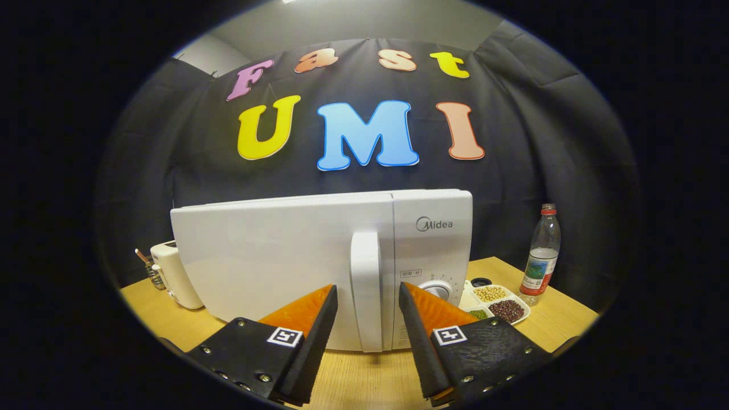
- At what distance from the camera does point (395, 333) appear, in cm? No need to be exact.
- around 16 cm
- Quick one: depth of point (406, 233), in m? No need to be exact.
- around 0.14 m
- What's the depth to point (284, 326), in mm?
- around 77 mm
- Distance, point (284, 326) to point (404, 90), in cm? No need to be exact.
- around 83 cm
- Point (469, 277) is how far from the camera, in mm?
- around 375 mm
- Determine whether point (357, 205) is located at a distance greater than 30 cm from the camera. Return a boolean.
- false
